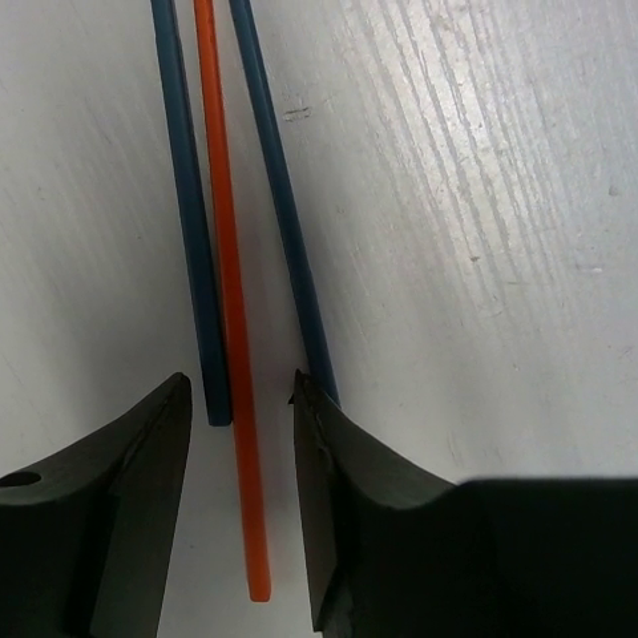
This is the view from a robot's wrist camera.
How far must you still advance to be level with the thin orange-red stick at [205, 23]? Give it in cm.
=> 4.9cm
